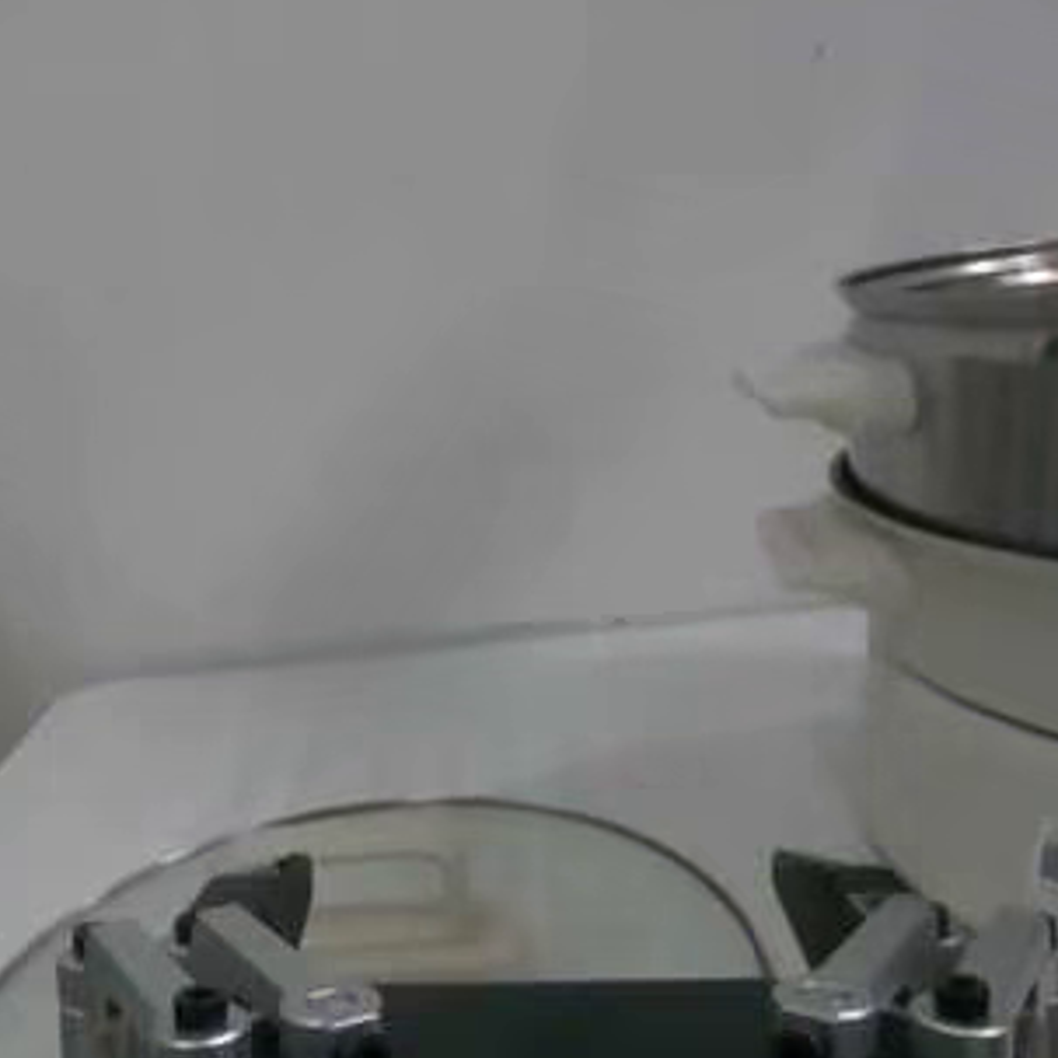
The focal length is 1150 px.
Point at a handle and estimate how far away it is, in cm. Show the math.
Pixel: (836, 385)
Opposite edges: (774, 367), (915, 409)
Size in pixels = √((915 - 774)² + (409 - 367)²) = 147 px
Real size ≈ 4.9 cm
Depth = focal length × real size / size in pixels = 1150 × 4.9 / 147 = 38.3 cm
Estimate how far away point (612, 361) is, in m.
0.684
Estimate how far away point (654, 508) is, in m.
0.712
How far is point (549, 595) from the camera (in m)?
0.730
